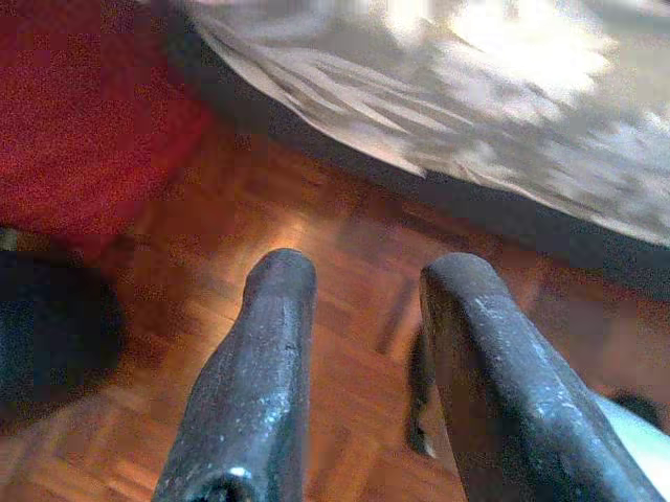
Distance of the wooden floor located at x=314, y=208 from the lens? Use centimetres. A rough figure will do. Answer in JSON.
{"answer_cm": 65}
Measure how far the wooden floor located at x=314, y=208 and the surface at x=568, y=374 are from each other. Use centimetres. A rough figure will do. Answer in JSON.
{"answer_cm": 60}
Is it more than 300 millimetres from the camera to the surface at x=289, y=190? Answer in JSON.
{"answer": true}
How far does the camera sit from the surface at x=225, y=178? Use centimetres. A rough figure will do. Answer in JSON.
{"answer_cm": 66}
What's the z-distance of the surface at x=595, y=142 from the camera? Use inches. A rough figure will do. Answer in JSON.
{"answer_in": 13}
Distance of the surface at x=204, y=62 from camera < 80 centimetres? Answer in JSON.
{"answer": true}
